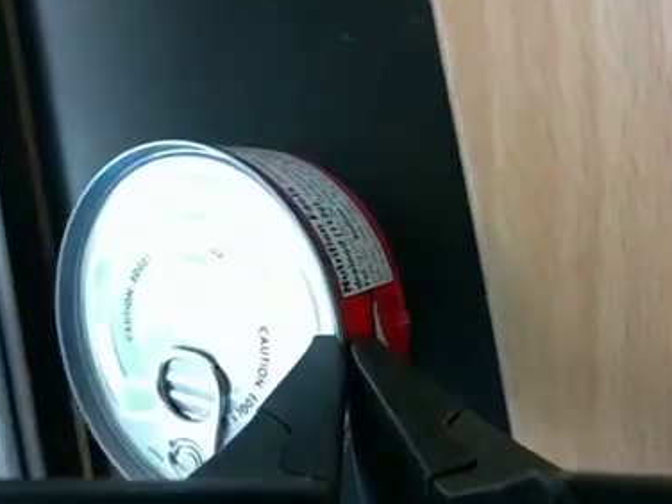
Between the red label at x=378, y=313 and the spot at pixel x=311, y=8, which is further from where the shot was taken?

The spot at pixel x=311, y=8.

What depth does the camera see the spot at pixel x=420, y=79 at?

15.7 cm.

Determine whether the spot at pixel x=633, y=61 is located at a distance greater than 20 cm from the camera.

No.

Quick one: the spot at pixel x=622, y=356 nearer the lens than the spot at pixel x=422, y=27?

Yes.

